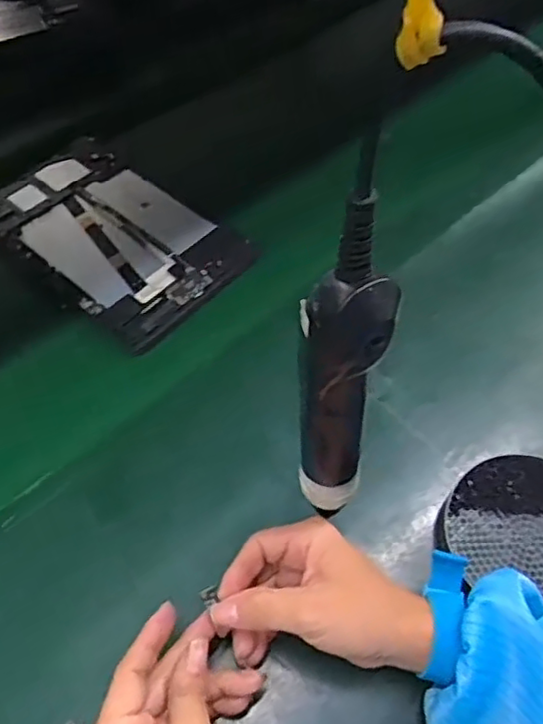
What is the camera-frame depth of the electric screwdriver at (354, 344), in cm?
29.2
